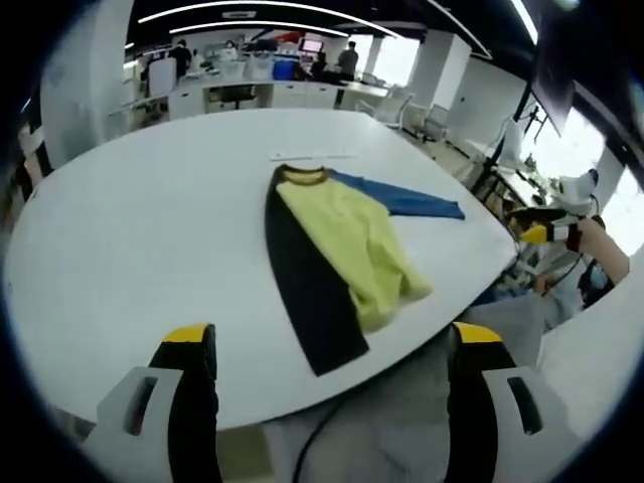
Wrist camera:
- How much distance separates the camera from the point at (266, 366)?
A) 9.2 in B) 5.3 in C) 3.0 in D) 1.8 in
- A
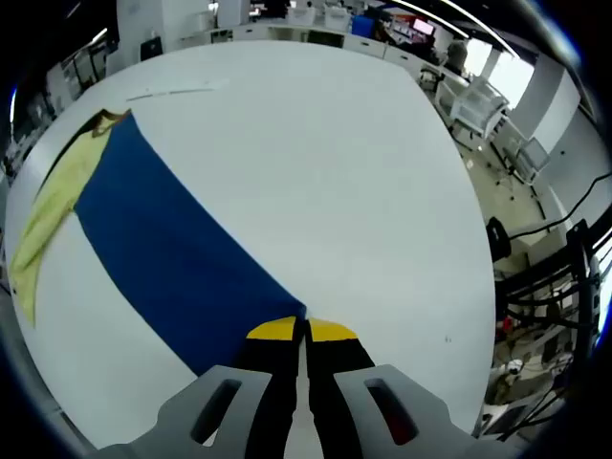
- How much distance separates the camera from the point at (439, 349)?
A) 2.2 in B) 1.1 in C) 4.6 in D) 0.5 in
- C
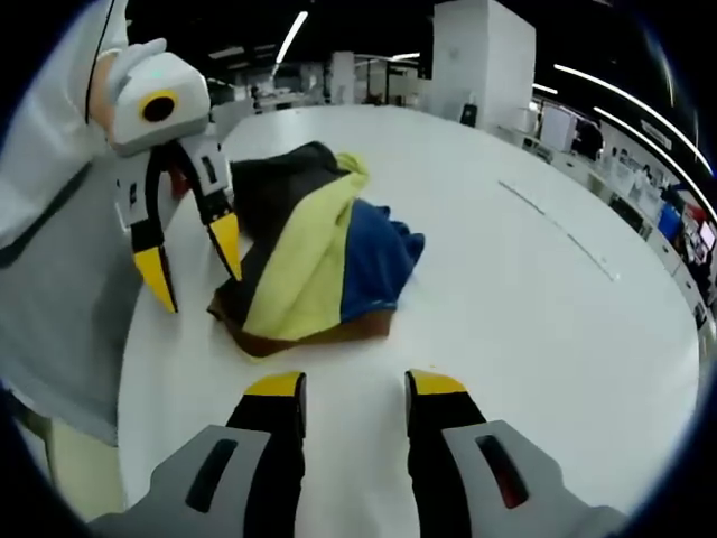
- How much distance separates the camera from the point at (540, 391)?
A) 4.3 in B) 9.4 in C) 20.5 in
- A
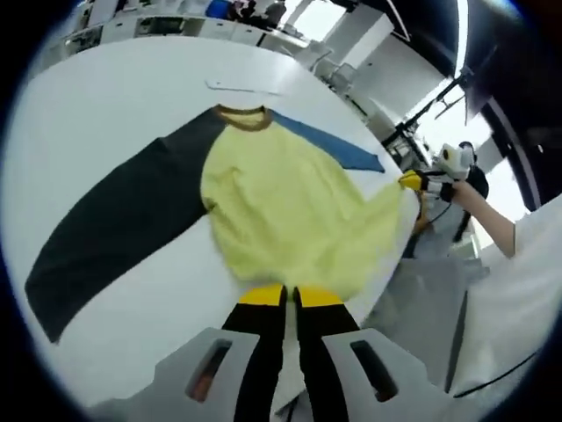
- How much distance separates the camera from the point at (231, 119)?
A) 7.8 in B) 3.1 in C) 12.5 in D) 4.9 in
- C
